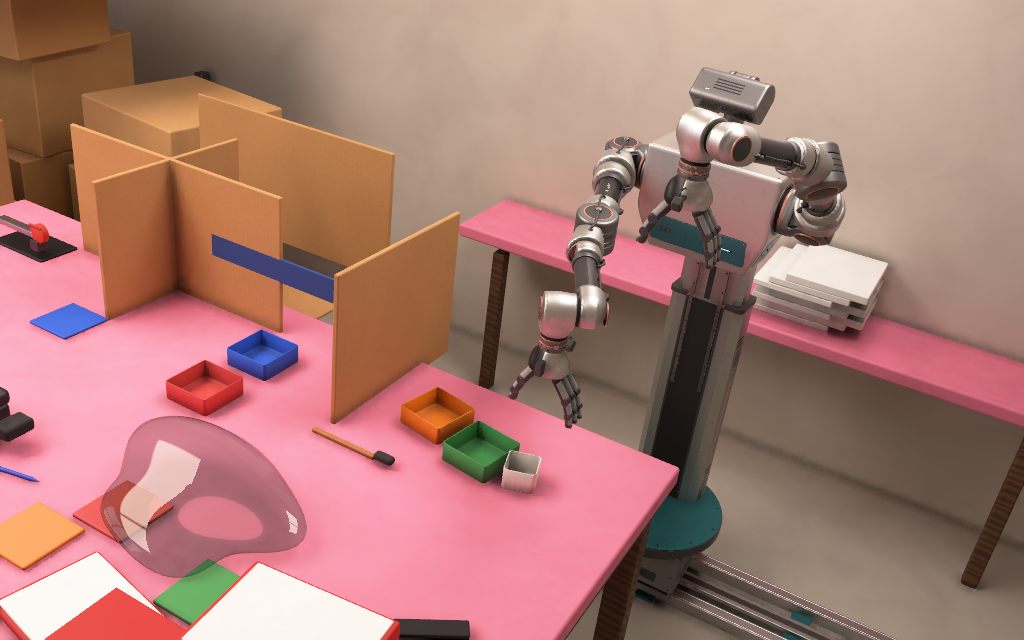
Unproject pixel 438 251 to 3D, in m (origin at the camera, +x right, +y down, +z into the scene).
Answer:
(-0.188, -0.175, 2.458)

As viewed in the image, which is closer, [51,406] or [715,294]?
[51,406]

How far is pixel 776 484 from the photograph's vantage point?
3542mm

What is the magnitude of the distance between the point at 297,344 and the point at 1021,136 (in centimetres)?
222.7

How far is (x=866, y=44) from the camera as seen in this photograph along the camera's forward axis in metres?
3.028

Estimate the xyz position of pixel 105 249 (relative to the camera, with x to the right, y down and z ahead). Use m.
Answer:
(-1.054, -0.183, 2.498)

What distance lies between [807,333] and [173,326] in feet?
6.448

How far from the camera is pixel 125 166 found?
2693 mm

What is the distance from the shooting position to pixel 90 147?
8.982 ft

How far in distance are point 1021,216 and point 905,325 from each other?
51.4 centimetres

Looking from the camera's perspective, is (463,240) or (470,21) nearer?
(470,21)

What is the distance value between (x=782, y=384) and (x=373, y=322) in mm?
1893

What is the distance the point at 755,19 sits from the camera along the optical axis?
3168 millimetres

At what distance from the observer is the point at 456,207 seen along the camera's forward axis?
4.052 m

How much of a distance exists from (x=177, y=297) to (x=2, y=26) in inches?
59.10

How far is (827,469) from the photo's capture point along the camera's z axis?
364.3cm

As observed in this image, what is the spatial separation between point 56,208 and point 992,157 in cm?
349.5

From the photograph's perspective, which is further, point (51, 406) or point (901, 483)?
point (901, 483)

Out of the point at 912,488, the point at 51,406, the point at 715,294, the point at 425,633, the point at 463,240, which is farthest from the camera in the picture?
the point at 463,240

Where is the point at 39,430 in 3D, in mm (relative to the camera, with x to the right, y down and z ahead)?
(-1052, 246, 2145)

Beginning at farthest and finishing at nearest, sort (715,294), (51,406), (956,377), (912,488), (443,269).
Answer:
(912,488) > (956,377) > (715,294) > (443,269) > (51,406)

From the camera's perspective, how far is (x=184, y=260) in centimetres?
271.6

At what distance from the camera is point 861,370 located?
3063 mm
